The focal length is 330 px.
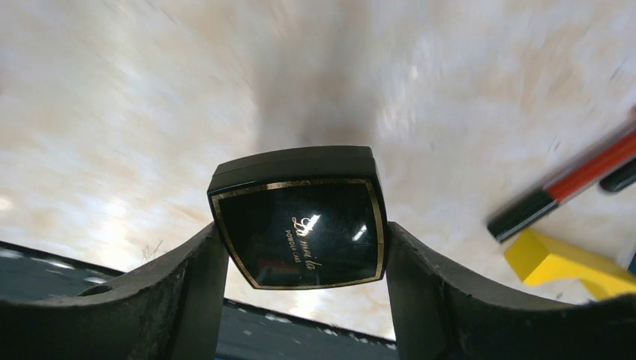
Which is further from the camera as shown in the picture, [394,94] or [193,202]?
[193,202]

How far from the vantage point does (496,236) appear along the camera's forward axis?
19.4 cm

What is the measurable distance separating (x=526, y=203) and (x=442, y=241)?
53 millimetres

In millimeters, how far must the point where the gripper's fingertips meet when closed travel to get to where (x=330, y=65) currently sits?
79

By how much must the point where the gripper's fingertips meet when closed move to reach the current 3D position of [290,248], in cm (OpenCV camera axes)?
(-0.7, 0.6, -1.7)

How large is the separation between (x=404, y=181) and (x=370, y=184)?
0.266ft

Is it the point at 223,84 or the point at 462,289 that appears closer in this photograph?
the point at 462,289

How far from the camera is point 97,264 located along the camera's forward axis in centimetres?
22.3

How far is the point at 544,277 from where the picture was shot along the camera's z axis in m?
0.191

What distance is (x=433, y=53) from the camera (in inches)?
6.16

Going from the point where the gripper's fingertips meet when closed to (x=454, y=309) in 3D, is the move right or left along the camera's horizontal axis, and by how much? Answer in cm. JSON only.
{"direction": "right", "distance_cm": 3.7}

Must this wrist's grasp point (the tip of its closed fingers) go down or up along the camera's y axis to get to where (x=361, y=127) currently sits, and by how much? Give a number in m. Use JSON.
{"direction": "up", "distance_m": 0.050}

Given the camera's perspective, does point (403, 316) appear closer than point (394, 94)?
Yes

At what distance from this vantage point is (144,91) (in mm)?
167

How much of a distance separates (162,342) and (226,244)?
53 mm

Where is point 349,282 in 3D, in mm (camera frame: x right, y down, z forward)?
(14, 44, 142)

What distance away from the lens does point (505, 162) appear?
18.3cm

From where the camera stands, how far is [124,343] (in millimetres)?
64

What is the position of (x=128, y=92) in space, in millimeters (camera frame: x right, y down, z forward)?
(-99, -47, 167)

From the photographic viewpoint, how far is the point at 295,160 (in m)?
0.122

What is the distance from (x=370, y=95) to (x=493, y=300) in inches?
4.81

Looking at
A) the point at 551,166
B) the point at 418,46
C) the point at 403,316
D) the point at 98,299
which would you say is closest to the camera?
the point at 98,299

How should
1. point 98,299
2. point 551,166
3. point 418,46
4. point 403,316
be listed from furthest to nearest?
point 551,166, point 418,46, point 403,316, point 98,299

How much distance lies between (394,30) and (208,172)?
12.5 cm

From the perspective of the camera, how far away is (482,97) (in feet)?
0.546

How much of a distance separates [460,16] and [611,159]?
11.3 cm

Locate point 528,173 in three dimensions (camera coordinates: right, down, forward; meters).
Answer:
(0.122, -0.005, 0.186)
